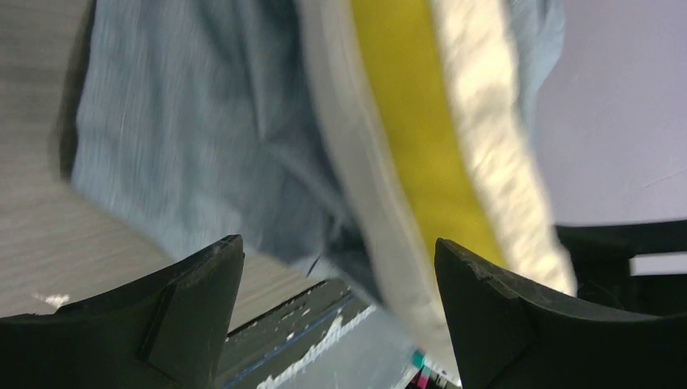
* **depth of the grey-blue cloth located at (x=178, y=138):** 0.228 m
* **camera range to the surface at (x=510, y=236):** 0.187 m
* **measured depth of the surface at (x=582, y=274):** 0.276 m
* **the surface at (x=219, y=223) depth (from camera):** 0.278 m
* **depth of the surface at (x=219, y=222):** 0.278 m
* **sensor-to-surface at (x=111, y=255) distance:** 0.220 m
* **real distance the grey-blue cloth located at (x=178, y=138) to the surface at (x=136, y=225):** 0.063 m
